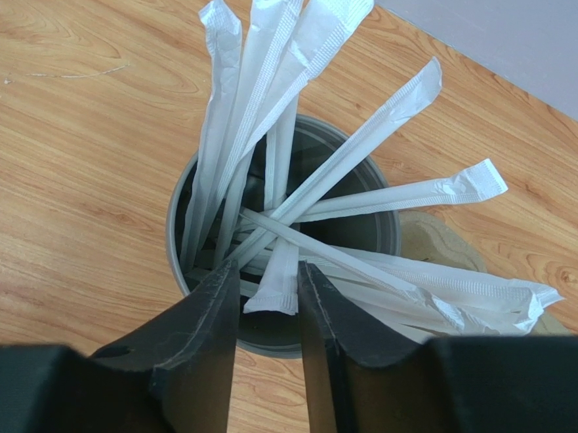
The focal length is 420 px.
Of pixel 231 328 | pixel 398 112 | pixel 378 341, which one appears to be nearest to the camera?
pixel 378 341

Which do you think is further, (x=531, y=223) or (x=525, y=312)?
(x=531, y=223)

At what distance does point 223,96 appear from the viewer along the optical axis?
13.6cm

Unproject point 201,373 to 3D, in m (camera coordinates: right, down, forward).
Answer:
(-0.015, 0.027, 0.071)

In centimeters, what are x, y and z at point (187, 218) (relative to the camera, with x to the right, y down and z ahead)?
(-4.4, 0.1, 18.1)

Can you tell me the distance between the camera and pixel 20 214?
0.946 ft

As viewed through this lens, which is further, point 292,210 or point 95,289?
point 95,289

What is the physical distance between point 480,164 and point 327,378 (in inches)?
4.52

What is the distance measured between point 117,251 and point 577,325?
16.83 inches

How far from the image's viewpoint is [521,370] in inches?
1.33

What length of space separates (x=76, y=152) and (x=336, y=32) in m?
0.25

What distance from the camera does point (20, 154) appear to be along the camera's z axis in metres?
0.29

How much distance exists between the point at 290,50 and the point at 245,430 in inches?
11.49

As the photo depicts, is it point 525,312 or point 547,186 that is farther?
point 547,186

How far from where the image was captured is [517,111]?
16.36 inches

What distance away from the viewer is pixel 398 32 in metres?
0.39

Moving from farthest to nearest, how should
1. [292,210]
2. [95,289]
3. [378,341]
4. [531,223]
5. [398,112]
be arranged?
[531,223]
[95,289]
[292,210]
[398,112]
[378,341]

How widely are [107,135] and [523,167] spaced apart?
0.37 m

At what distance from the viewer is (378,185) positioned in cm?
20.1

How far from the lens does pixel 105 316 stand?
0.30 m

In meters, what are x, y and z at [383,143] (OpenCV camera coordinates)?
(0.082, -0.064, 0.372)

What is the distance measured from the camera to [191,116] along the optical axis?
1.074 ft

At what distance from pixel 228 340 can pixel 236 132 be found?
0.08 meters
